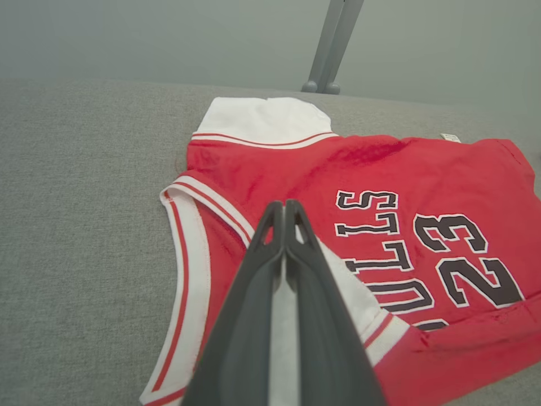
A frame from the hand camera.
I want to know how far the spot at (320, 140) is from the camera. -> The distance from the camera to the spot at (320, 140) is 0.293 m.
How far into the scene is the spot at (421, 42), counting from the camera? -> In this image, the depth of the spot at (421, 42) is roughly 0.660 m.
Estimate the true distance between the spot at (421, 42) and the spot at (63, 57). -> A straight line from the spot at (421, 42) to the spot at (63, 57) would be 0.816 m long.
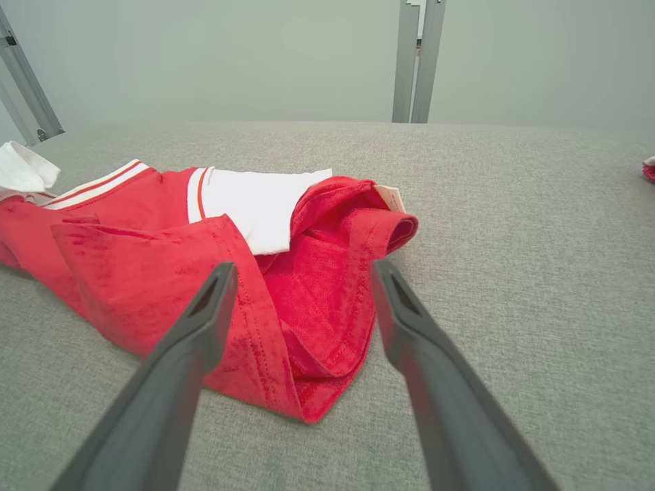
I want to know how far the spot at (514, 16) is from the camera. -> The distance from the camera to the spot at (514, 16) is 0.596 m.
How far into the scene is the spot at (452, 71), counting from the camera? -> In this image, the depth of the spot at (452, 71) is roughly 0.668 m.
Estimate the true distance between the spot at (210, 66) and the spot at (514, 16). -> A straight line from the spot at (210, 66) to the spot at (514, 16) would be 0.602 m long.
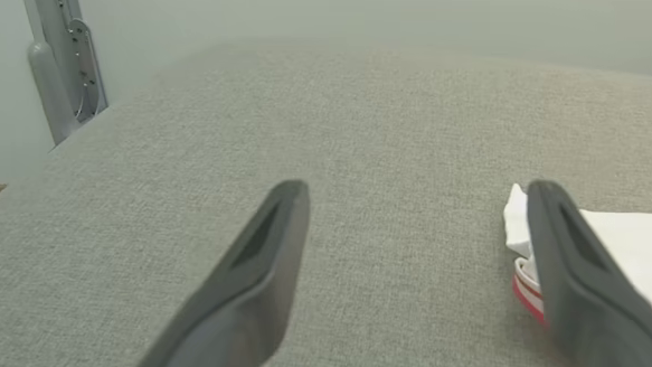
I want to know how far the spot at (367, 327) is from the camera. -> The distance from the camera to the spot at (367, 327) is 0.252 m.
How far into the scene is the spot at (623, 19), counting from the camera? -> In this image, the depth of the spot at (623, 19) is roughly 0.744 m.
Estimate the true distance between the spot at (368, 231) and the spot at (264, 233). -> A straight line from the spot at (368, 231) to the spot at (264, 233) would be 0.211 m long.
